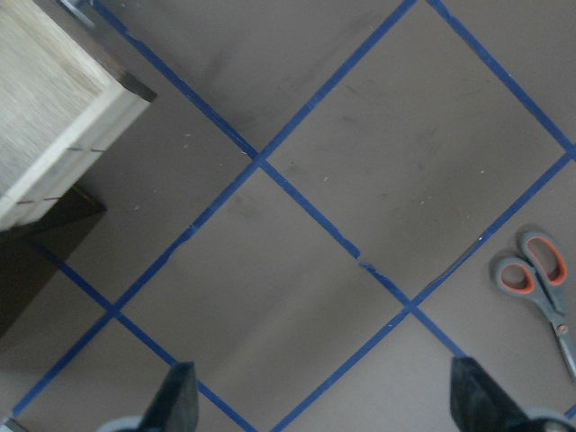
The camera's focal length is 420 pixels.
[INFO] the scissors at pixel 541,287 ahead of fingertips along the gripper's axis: 30.1 centimeters
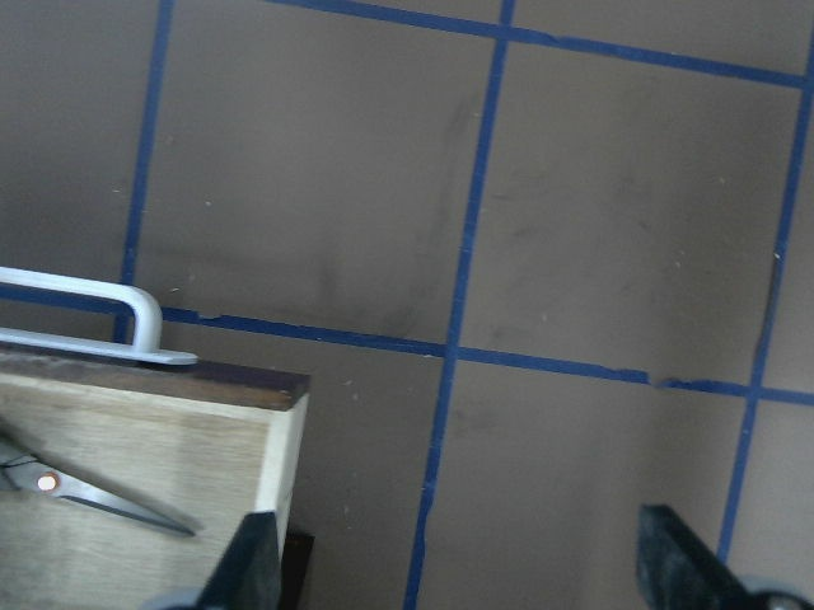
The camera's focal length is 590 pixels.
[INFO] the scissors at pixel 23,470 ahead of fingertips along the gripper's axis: 15.3 centimeters
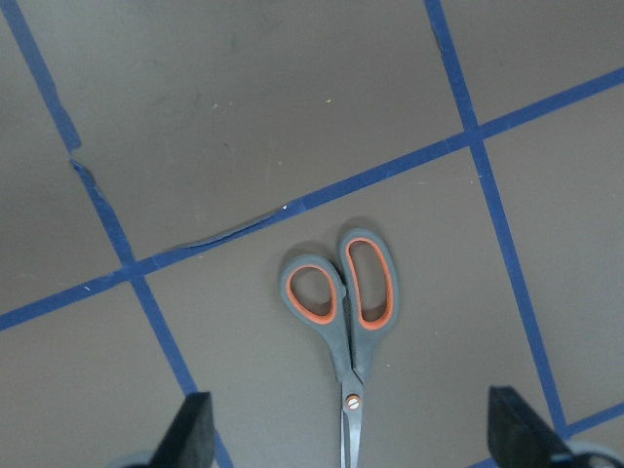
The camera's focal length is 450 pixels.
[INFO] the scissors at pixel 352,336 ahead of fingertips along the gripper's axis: 14.4 centimeters
